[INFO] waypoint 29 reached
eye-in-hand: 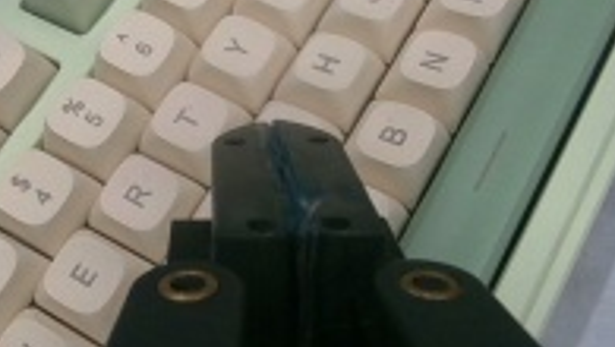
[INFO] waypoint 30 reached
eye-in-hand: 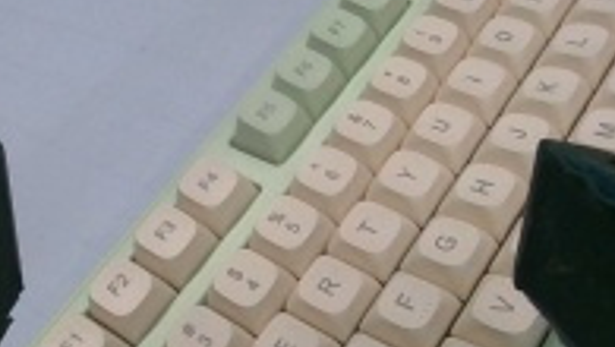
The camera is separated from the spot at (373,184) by 18.5 cm.
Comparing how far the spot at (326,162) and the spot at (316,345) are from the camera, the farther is the spot at (326,162).
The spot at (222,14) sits 30.9 cm from the camera.
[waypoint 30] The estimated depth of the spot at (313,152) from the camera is 19.1 cm.
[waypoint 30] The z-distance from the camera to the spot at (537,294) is 10.2 cm.
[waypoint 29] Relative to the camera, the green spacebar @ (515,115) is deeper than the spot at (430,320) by 6.3 cm.
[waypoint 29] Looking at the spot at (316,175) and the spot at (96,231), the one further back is the spot at (96,231).
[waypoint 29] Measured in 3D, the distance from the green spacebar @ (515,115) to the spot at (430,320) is 7.3 cm.
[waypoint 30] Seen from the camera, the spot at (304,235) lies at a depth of 17.5 cm.
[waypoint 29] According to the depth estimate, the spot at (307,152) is 10.5 cm from the camera.
